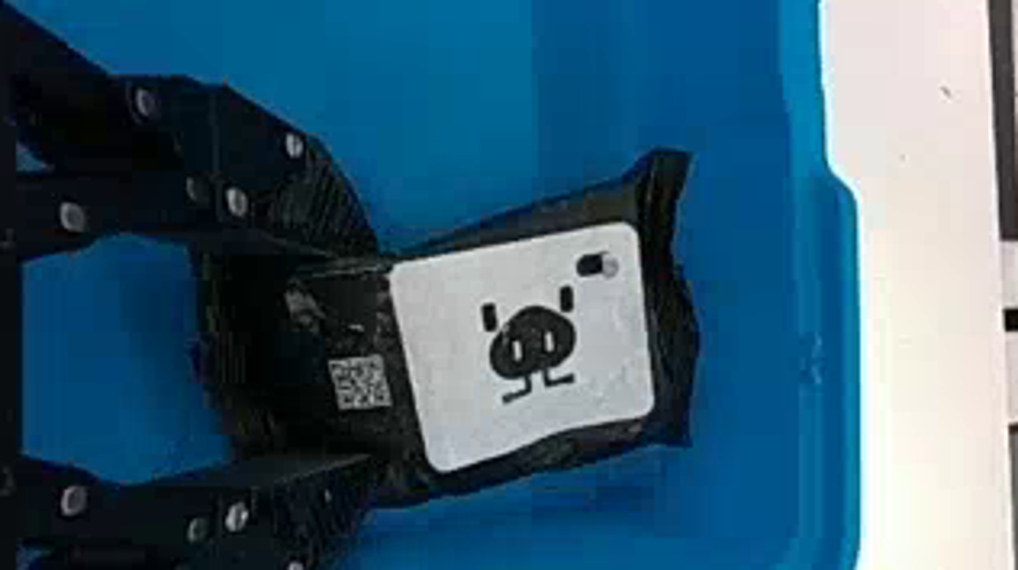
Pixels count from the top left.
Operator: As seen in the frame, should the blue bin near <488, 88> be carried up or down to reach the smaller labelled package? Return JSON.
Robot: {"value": "down"}
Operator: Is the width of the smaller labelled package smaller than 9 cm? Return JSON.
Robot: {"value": true}
